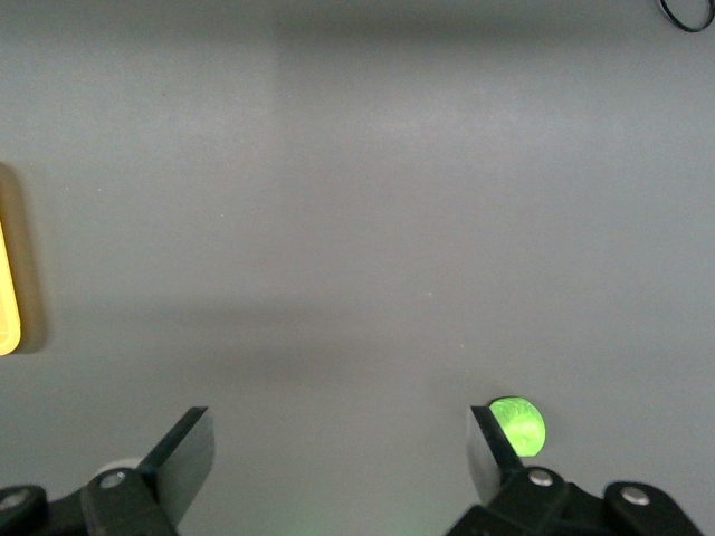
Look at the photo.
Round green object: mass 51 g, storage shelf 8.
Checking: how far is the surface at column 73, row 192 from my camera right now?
0.561 m
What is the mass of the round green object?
51 g
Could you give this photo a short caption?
Open gripper over a grey surface
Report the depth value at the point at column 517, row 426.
0.544 m
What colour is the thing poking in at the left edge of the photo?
It is yellow.
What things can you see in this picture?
There are two black gripper fingers, a round bright green object, part of a yellow object, part of a white object and a thin black loop on a grey surface.
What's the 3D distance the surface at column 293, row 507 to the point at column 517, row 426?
0.355 m
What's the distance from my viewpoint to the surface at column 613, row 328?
0.581 m
